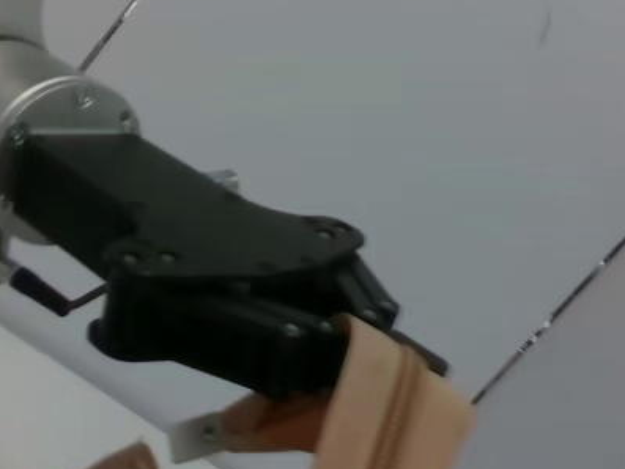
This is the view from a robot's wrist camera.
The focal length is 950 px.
**What is the depth value of the point at column 104, row 391 (cm)? Answer in JSON.**
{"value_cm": 74.6}

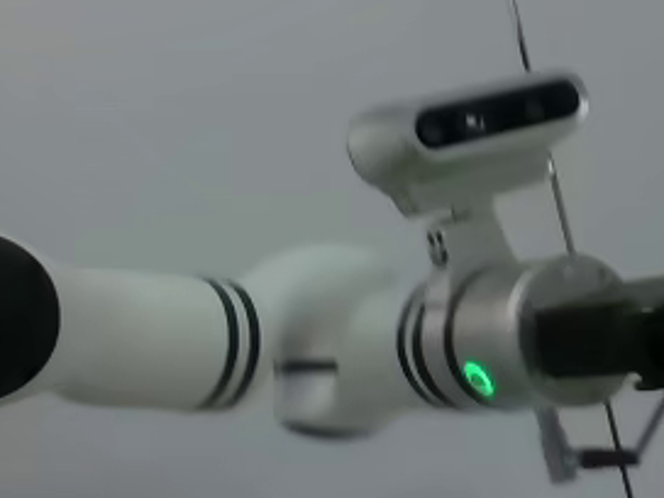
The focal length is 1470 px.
**What is the depth value of the point at column 284, row 250 (cm)? Answer in JSON.**
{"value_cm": 89.6}

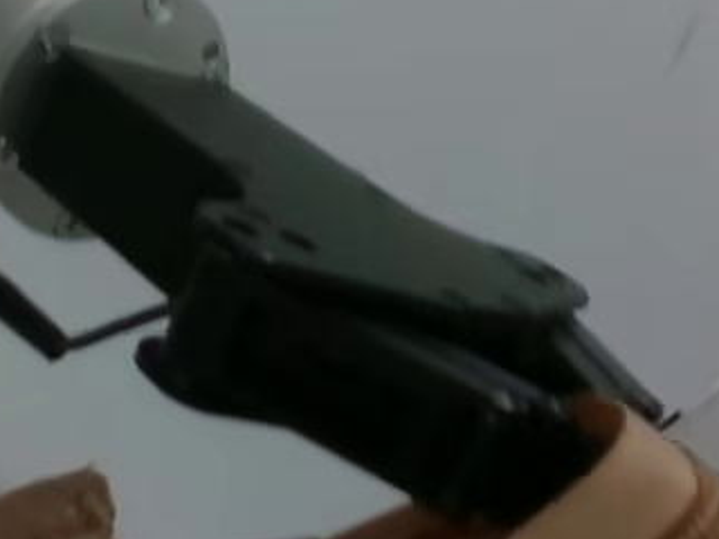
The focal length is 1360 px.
**What is the depth value of the point at column 517, row 162 (cm)? Answer in JSON.**
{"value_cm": 69.7}

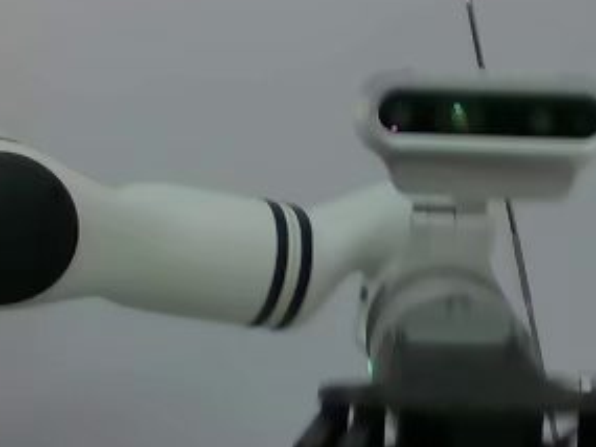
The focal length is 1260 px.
**What is the depth value of the point at column 281, row 103 (cm)? Answer in JSON.**
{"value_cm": 87.2}

